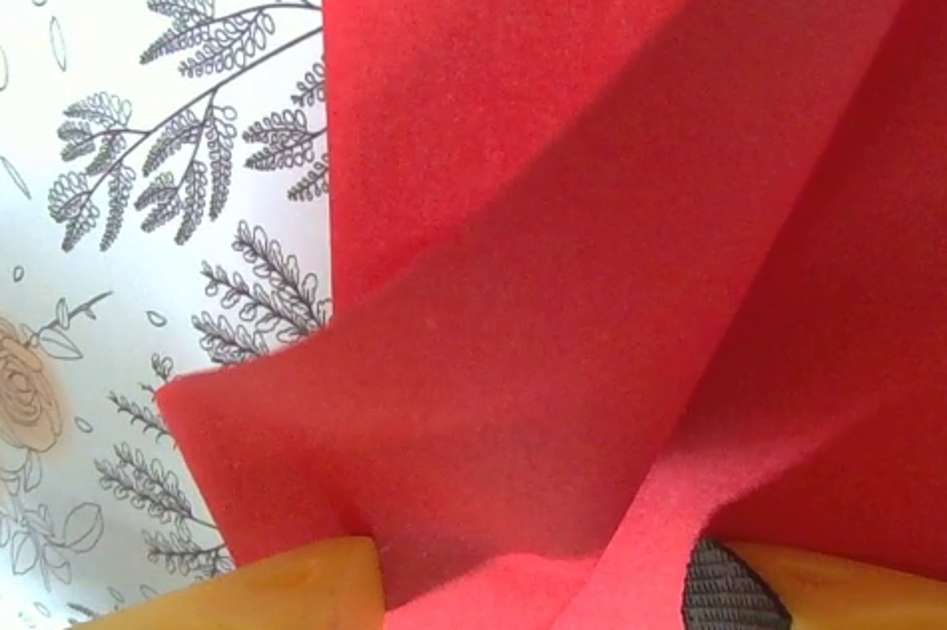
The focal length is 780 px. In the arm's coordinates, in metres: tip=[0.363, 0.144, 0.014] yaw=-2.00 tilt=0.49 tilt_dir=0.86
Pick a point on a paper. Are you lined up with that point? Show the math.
Paper: pixel (740, 194)
Where the gripper would land: (558, 563)
Error right in the picture ≈ 0.019 m
Error up in the picture ≈ 0.046 m
Picture right, in the arm's axes = (cos(yaw), sin(yaw)) = (cos(-2.00), sin(-2.00)) = (-0.416, -0.909)
Picture up, in the arm's axes = (-sin(yaw), cos(yaw)) = (0.909, -0.416)
Move = error right * picture right + error up * picture up = 0.019 * (-0.416, -0.909) + 0.046 * (0.909, -0.416) = (0.034, -0.036) m
Goal = tip + move = (0.363, 0.144) + (0.034, -0.036) = (0.397, 0.108) m
Distance to move = sqrt(0.034^2 + (-0.036)^2) = 0.050 m
Lined up (within 0.02 m)? 0.050 >= 0.02, so no
